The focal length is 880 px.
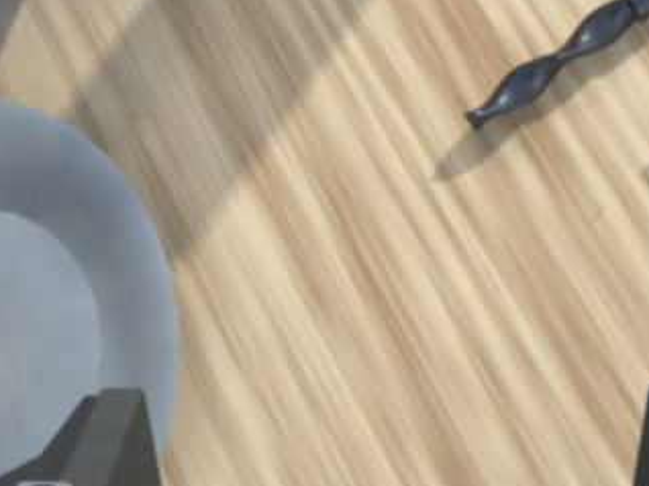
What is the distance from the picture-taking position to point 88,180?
0.873ft

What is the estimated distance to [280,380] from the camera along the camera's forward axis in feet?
0.830

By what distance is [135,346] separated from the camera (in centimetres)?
25.8

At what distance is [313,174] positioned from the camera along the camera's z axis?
25.4 centimetres

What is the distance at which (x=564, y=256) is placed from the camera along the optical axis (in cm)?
22.5

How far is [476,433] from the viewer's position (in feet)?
0.757

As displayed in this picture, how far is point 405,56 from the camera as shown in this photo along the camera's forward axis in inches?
9.68

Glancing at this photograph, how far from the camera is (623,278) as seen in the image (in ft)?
0.720
